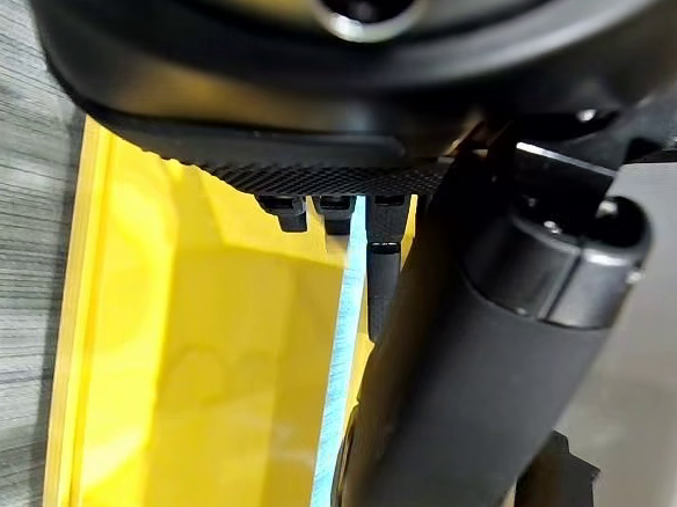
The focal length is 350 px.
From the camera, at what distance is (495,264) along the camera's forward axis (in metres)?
0.049

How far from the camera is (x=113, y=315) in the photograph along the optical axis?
398 mm

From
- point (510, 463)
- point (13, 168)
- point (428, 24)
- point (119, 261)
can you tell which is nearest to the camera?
point (428, 24)

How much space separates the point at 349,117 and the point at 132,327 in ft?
1.446

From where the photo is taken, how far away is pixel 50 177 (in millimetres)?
508

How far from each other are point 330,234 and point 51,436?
1.418 ft

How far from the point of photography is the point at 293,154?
0.068m

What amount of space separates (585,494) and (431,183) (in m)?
0.074

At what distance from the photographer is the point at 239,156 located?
0.070 meters

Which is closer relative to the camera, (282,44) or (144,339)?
(282,44)

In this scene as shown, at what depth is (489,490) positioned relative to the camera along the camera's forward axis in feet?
0.222

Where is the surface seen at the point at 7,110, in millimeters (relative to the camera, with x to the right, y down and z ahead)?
(-415, -180, 471)

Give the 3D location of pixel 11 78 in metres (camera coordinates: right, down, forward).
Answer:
(-0.411, -0.220, 0.469)

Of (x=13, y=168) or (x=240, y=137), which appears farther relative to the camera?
(x=13, y=168)

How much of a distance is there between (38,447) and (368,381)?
67.6 centimetres

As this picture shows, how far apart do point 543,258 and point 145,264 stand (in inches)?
17.47

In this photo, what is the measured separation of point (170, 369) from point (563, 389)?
0.484m

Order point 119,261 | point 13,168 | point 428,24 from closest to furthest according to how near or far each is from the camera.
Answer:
point 428,24
point 119,261
point 13,168

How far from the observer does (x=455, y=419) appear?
62 mm

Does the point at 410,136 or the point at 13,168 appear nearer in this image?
the point at 410,136

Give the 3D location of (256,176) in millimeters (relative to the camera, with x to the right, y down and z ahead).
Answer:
(-19, -18, 86)

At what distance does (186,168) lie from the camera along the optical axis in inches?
17.25

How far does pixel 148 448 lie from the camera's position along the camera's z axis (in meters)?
0.447
